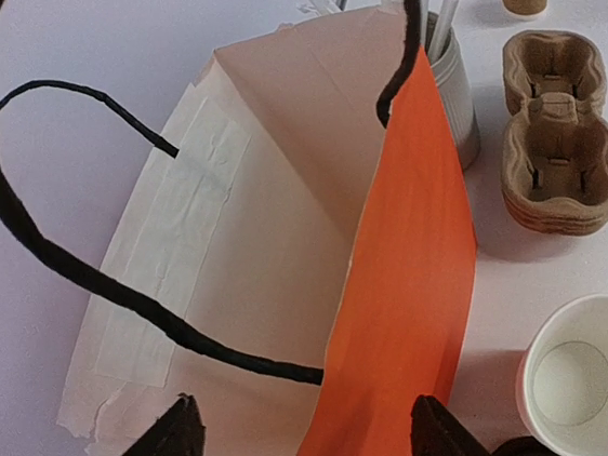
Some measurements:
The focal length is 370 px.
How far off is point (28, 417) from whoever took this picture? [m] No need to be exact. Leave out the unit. 0.20
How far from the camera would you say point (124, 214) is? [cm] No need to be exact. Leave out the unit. 16
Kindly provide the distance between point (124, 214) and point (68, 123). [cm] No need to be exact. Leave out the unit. 16
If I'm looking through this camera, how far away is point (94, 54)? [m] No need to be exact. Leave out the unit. 0.27
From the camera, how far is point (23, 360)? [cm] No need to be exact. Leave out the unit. 21
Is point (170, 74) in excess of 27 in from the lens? No.
